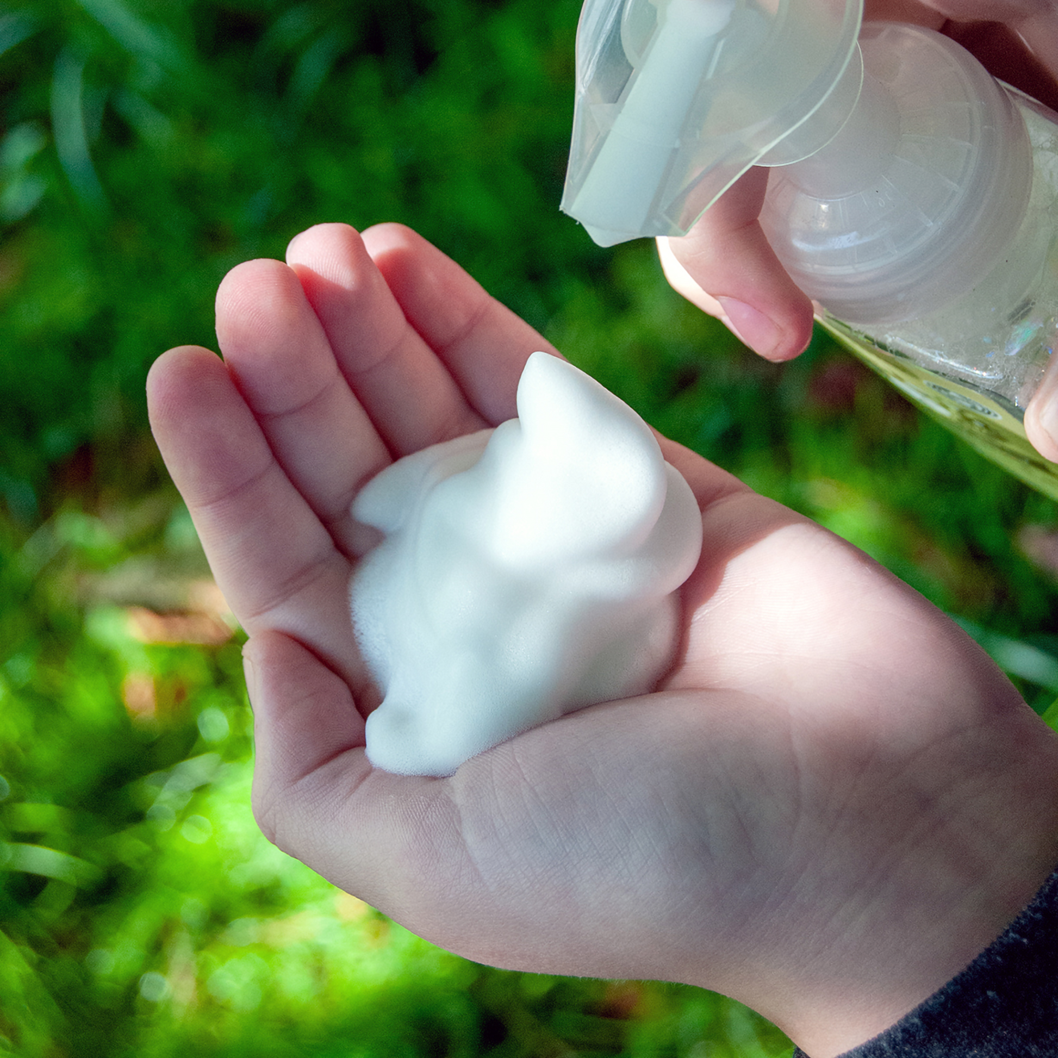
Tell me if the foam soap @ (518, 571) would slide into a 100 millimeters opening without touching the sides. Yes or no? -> yes
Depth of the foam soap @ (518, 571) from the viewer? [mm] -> 239
